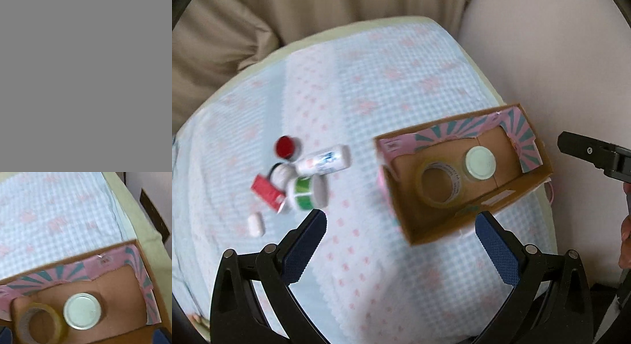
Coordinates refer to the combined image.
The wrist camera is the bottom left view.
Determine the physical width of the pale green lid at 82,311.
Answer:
The pale green lid at 82,311 has a width of 7.1 cm.
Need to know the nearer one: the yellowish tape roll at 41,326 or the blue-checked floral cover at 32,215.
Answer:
From the camera's viewpoint, the closer of the yellowish tape roll at 41,326 and the blue-checked floral cover at 32,215 is the yellowish tape roll.
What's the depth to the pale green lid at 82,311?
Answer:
The camera sees the pale green lid at 82,311 at a depth of 29.7 cm.
